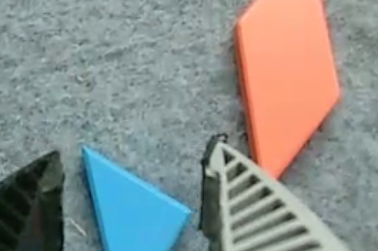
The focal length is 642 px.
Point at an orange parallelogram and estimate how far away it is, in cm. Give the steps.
Location: (286, 59)
Opposite edges: (237, 69), (332, 52)
Size in the image = √((332 − 237)² + (69 − 52)²) = 97 px
Real size ≈ 2.7 cm
Depth = focal length × real size / size in the image = 642 × 2.7 / 97 = 17.9 cm
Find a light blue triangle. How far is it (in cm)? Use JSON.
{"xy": [132, 225], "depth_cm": 16.7}
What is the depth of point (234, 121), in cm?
18.3
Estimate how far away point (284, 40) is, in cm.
17.9
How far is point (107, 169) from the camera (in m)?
0.171
